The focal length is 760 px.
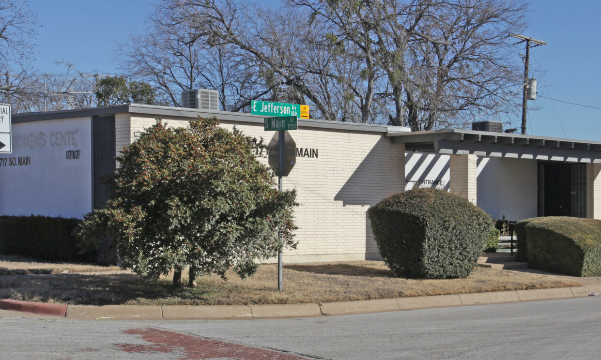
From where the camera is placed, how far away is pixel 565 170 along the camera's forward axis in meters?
26.4

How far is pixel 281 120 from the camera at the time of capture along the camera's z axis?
43.3 feet

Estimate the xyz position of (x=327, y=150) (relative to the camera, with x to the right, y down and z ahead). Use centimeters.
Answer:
(68, -74, 1903)

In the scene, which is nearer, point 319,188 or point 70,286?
point 70,286

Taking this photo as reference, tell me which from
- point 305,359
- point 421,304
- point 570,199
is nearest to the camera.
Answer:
point 305,359

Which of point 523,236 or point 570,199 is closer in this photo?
point 523,236

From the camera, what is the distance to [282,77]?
35.0m

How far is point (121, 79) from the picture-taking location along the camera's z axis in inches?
1444

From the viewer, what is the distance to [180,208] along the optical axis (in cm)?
1161

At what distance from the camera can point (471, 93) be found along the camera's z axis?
33.0 m

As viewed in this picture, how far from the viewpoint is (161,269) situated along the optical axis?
11801mm

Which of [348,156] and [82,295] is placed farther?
[348,156]

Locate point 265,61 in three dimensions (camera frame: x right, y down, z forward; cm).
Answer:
(-157, -539, 3471)

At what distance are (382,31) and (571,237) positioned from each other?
671 inches

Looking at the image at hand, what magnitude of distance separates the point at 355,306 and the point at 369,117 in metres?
21.7

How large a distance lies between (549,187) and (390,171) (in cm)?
921

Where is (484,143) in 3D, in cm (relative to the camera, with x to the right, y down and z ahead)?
(503, -101, 2049)

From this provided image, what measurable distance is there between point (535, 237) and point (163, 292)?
971 cm

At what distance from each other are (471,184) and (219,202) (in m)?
10.4

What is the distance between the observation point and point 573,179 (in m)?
26.1

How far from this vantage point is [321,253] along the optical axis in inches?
744

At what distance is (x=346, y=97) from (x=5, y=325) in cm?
2412

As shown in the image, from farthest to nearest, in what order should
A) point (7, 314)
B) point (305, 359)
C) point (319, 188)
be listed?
point (319, 188) → point (7, 314) → point (305, 359)
